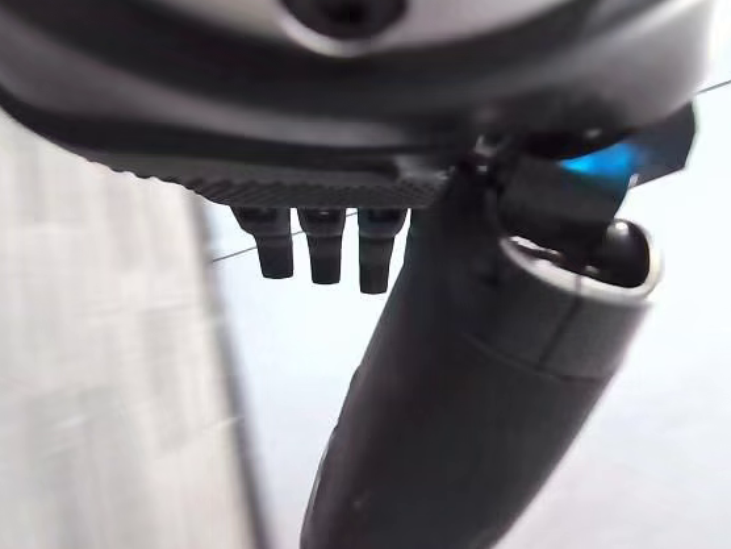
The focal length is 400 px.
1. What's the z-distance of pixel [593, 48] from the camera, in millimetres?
40
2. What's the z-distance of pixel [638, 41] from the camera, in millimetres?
40
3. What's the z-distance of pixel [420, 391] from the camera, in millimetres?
91
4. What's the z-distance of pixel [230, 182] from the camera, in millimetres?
61
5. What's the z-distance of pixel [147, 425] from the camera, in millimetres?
921
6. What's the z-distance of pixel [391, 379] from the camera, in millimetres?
91
